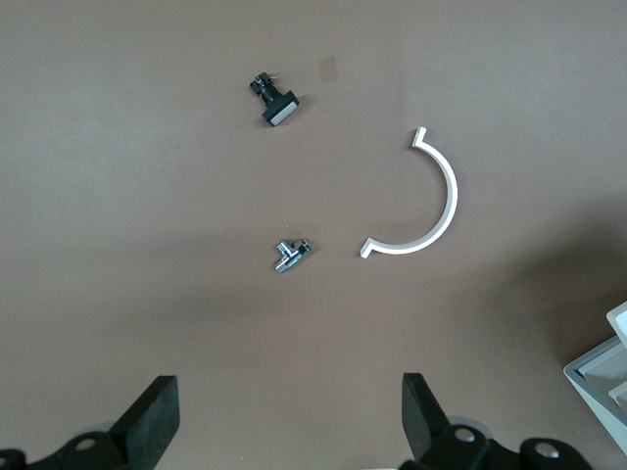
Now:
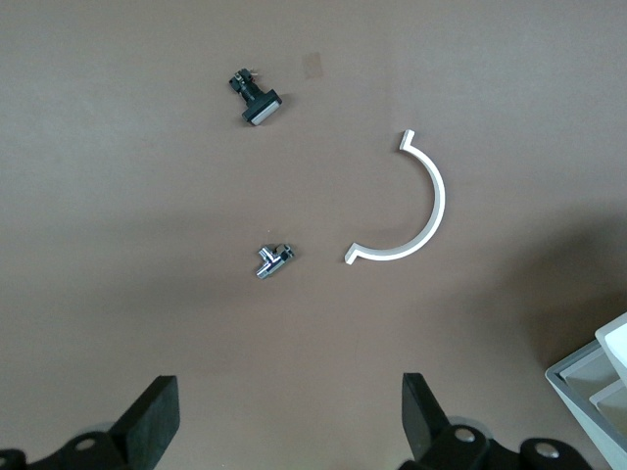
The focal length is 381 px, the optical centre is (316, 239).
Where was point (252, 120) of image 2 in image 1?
[271, 121]
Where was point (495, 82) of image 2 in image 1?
[504, 80]
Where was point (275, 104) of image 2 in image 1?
[293, 105]
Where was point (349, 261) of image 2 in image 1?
[364, 255]
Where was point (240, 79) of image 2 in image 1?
[260, 82]
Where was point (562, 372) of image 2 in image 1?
[581, 368]
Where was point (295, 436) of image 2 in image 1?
[312, 429]
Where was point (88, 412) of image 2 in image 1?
[115, 401]
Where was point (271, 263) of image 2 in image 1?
[289, 257]
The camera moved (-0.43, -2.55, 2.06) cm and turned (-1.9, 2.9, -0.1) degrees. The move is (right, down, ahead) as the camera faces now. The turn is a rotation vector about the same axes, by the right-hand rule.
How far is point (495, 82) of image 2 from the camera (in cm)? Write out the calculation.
Same point in image 1: (504, 80)
Lens distortion: small
With the camera's turn undone = (504, 80) rotated by (1.9, -2.9, 0.1) degrees = (483, 69)
Parallax in y = 69 - 82 = -13 px
Pixels from centre = 69 - 239 = -170 px
Depth = (focal length * move down - pixels from centre * move ahead) / parallax = (381 * (-2.55) - (-170) * 2.06) / (-13) = (-971.55 - (-350.2)) / (-13) = -621.35 / (-13) = 47.8 cm
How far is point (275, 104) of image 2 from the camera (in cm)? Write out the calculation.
Same point in image 1: (293, 105)
Lens distortion: small
With the camera's turn undone = (293, 105) rotated by (1.9, -2.9, 0.1) degrees = (273, 90)
Parallax in y = 90 - 104 = -14 px
Pixels from centre = 90 - 239 = -149 px
Depth = (focal length * move down - pixels from centre * move ahead) / parallax = (381 * (-2.55) - (-149) * 2.06) / (-14) = (-971.55 - (-306.94)) / (-14) = -664.61 / (-14) = 47.5 cm
